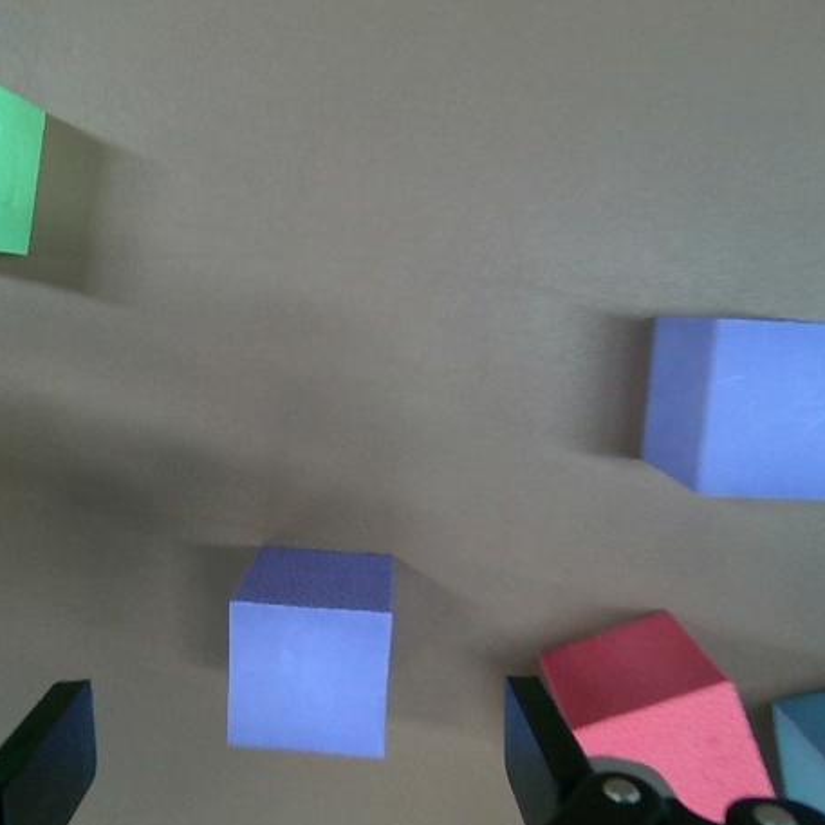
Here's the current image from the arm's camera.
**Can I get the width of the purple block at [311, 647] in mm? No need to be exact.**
About 59 millimeters across.

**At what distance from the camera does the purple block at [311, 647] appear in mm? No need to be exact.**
Close to 253 millimeters.

